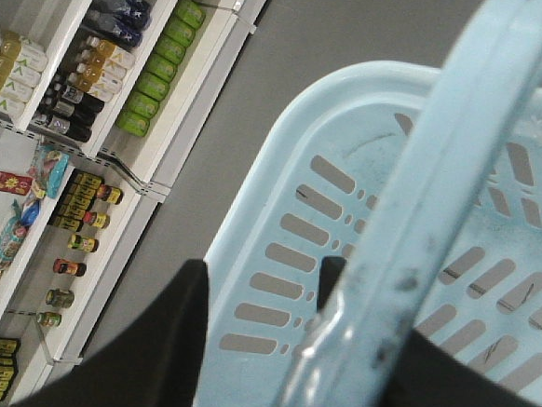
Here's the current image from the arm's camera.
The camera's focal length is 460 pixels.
Q: Range to the spot at (86, 170)?
A: 2.27 meters
Q: What distance is the spot at (1, 65) from the camera at?
A: 1.63 meters
Q: Which object, the spot at (233, 101) or the spot at (342, 356), has more distance to the camera?
A: The spot at (233, 101)
Q: How far does the camera sit from the spot at (452, 142)?
A: 0.09 meters
Q: What's the straight distance from the spot at (1, 65) over to the spot at (452, 142)?
A: 1.91 meters
